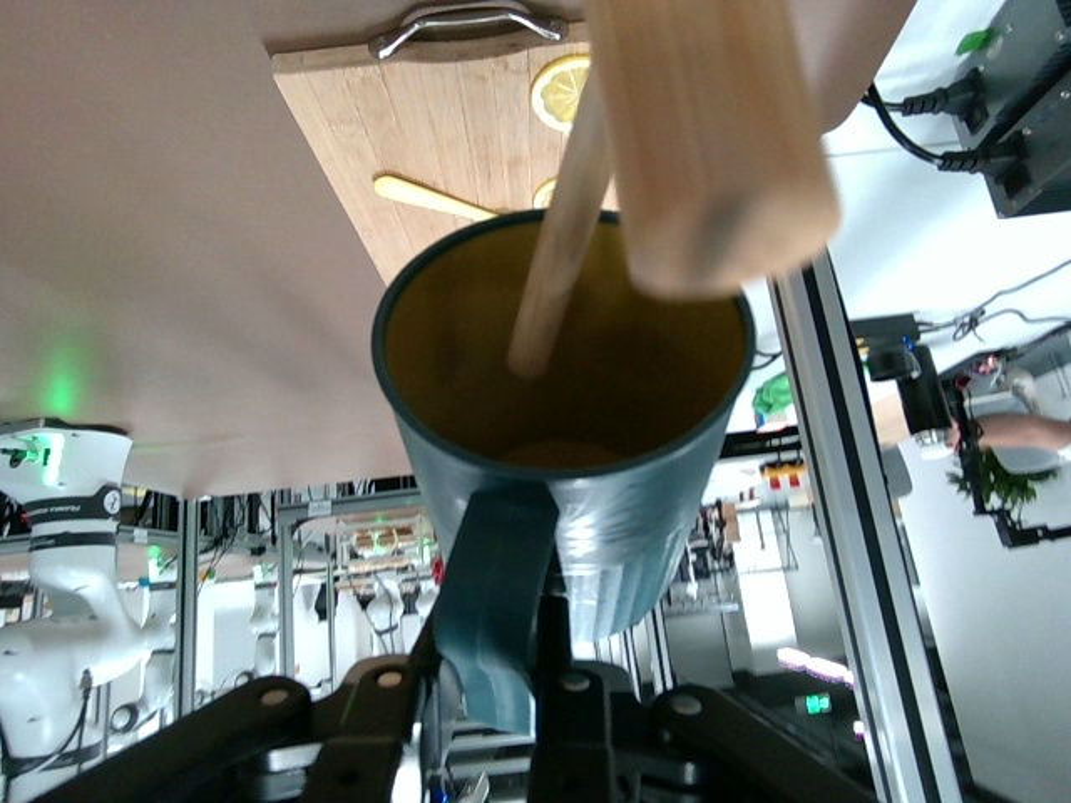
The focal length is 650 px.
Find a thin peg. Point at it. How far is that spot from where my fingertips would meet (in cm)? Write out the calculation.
Where the fingertips would meet: at (500, 653), depth ~ 16.4 cm
Thin peg: at (559, 235), depth ~ 13.1 cm
Ahead = object depth - fingertip depth = 13.1 - 16.4 = -3.3 cm
Right of the fingertips ~ 1.4 cm
Down from the fingertips ~ -9.7 cm
Total distance = sqrt(ahead**2 + right**2 + down**2) = sqrt((-3.3)**2 + 1.4**2 + (-9.7)**2) = 10.3 cm
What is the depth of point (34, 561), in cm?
96.7
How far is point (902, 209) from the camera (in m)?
0.683
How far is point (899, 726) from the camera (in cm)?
42.9
